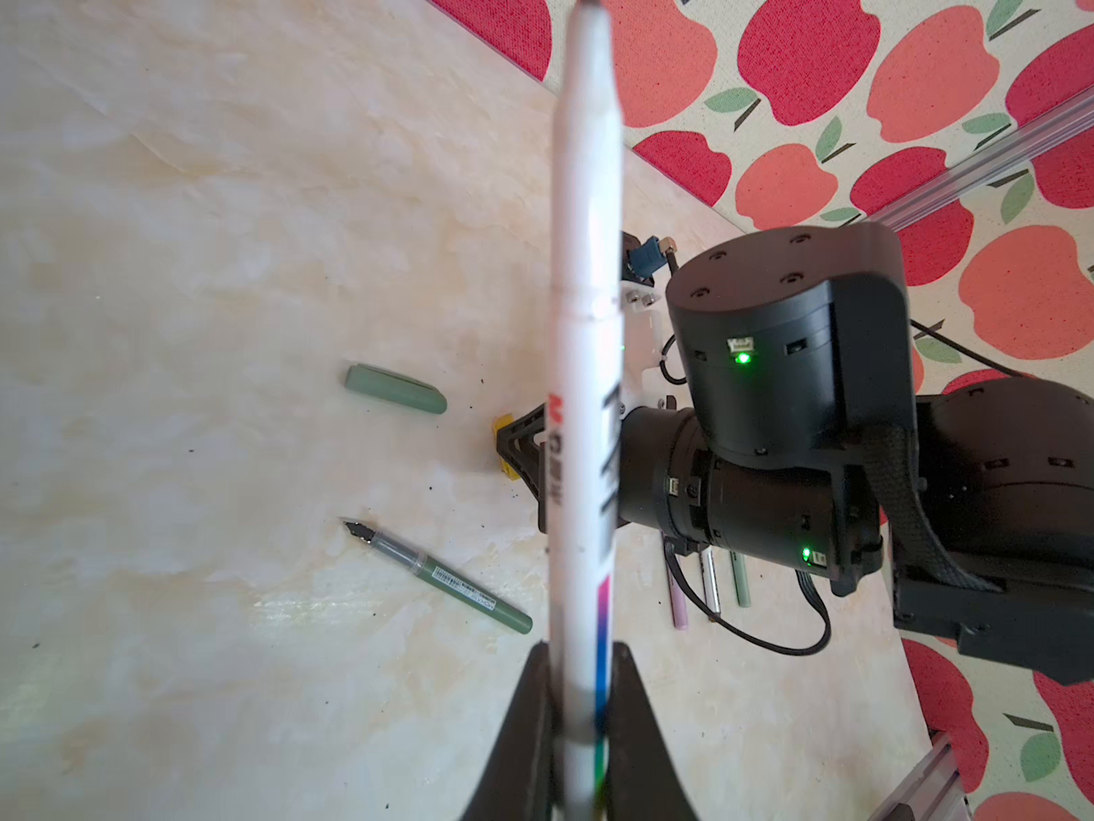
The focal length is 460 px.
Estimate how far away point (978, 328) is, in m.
0.690
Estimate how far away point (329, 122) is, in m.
0.309
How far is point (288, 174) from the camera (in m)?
0.278
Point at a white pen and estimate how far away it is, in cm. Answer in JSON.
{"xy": [585, 340], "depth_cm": 5.6}
